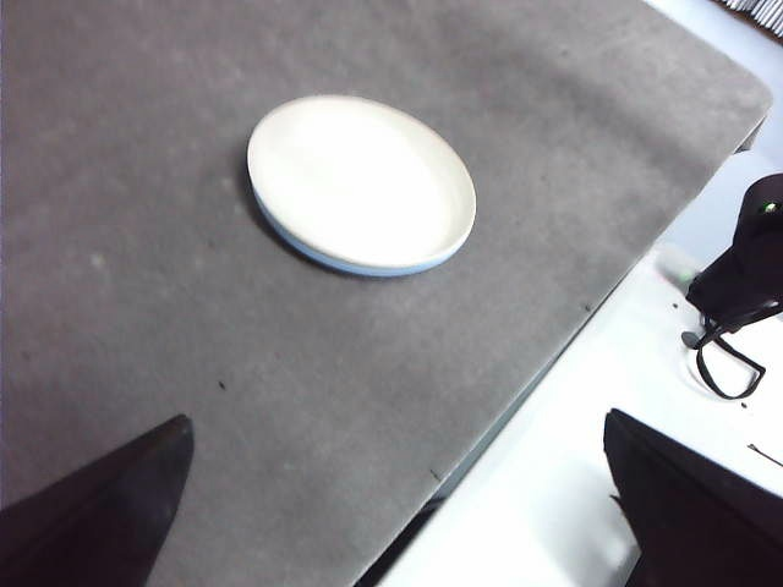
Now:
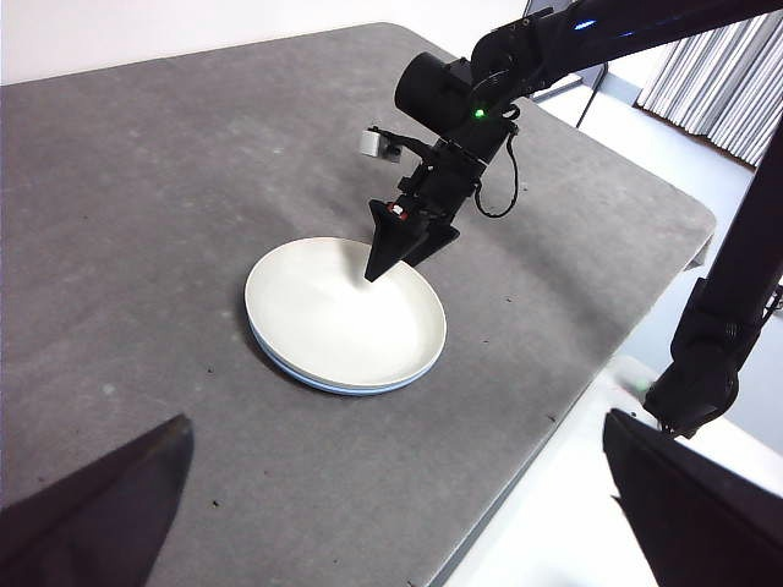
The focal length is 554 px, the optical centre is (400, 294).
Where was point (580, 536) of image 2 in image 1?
hidden
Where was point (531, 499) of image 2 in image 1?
[562, 390]
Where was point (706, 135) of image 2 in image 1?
[750, 11]
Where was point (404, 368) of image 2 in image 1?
[427, 249]
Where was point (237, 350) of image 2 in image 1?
[241, 223]
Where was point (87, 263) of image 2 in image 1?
[65, 119]
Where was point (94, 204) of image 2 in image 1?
[71, 52]
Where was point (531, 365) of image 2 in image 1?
[566, 250]
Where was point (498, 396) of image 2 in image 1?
[529, 283]
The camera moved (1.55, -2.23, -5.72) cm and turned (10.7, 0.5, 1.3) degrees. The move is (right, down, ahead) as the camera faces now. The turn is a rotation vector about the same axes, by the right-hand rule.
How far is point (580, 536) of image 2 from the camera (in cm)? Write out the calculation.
Same point in image 1: hidden, so can't triangulate
Estimated depth ≈ 47.5 cm
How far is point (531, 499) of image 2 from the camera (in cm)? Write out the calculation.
Same point in image 1: (562, 390)
Lens distortion: small
With the camera's turn undone = (562, 390) rotated by (-10.7, -0.5, -1.3) degrees = (568, 497)
Disparity in x = 568 − 531 = 37 px
Pixels from centre = 568 − 400 = 168 px
Depth = (focal length × move right − pixels from centre × move ahead) / disparity = (554 × 1.55 − 168 × (-5.72)) / 37 = (858.7 − (-960.96)) / 37 = 1819.66 / 37 = 49.2 cm
